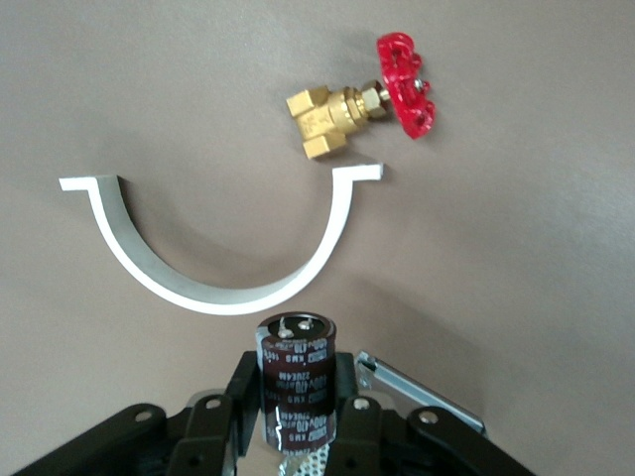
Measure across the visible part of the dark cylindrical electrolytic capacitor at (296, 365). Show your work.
Real span ≈ 5.2 cm
Edge pixels: (296, 311), (296, 453)
Apparent span = 453 - 311 = 142 px
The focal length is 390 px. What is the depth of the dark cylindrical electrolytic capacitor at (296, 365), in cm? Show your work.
Depth = focal length * real span / apparent span = 390 * 5.2 / 142 = 14.3 cm
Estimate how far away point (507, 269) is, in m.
0.233
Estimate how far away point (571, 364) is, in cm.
24.4
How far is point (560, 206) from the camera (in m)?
0.219
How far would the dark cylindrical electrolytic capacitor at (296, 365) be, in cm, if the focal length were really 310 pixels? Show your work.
Depth = focal length * real span / apparent span = 310 * 5.2 / 142 = 11.4 cm
